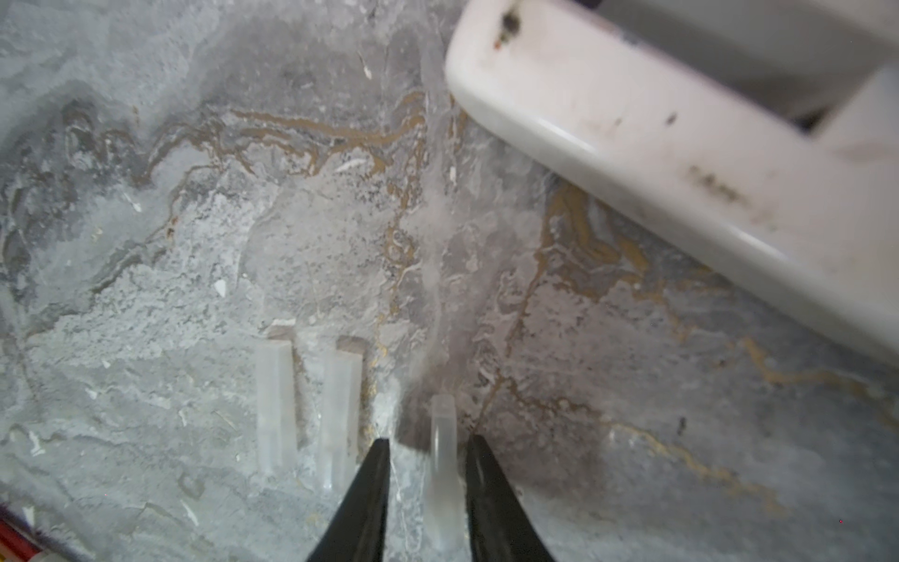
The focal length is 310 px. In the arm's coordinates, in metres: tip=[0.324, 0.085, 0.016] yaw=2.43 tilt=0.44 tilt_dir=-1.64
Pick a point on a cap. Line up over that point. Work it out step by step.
Cap: at (443, 462)
Going straight down, the gripper lands at: (440, 439)
Gap right in the picture ~ 0.001 m
Gap up in the picture ~ -0.007 m
Picture right, in the arm's axes = (cos(yaw), sin(yaw)) = (cos(2.43), sin(2.43)) = (-0.757, 0.653)
Picture up, in the arm's axes = (-sin(yaw), cos(yaw)) = (-0.653, -0.757)
Move = gap right * picture right + gap up * picture up = 0.001 * (-0.757, 0.653) + (-0.007) * (-0.653, -0.757) = (0.004, 0.006) m
Target = tip + move = (0.324, 0.085) + (0.004, 0.006) = (0.328, 0.091) m
Distance to move = sqrt(0.004**2 + 0.006**2) = 0.007 m
Already lined up (within 0.02 m)? 0.007 < 0.02, so yes
